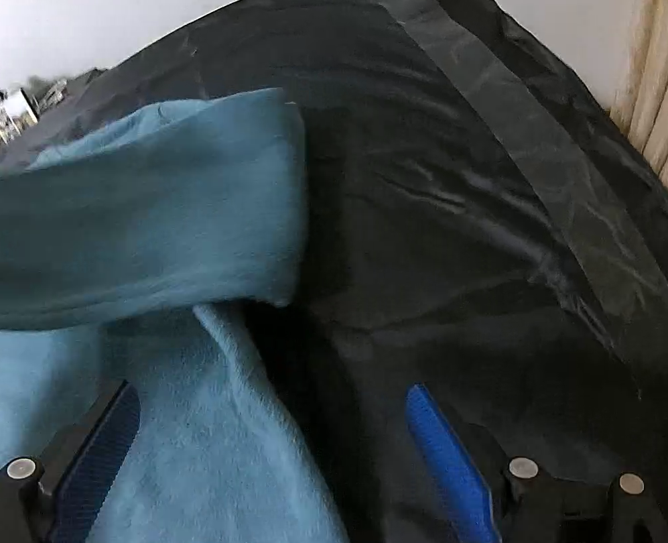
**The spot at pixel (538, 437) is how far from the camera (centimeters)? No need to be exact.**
15 centimeters.

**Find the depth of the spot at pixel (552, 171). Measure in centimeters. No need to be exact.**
20 centimeters.

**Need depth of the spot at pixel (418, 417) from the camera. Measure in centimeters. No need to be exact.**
11 centimeters.

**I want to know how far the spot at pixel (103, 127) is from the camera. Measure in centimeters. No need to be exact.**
34 centimeters.

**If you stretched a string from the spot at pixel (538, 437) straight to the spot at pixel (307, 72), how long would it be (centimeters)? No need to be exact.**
28 centimeters.

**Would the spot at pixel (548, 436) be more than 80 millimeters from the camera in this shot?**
Yes.

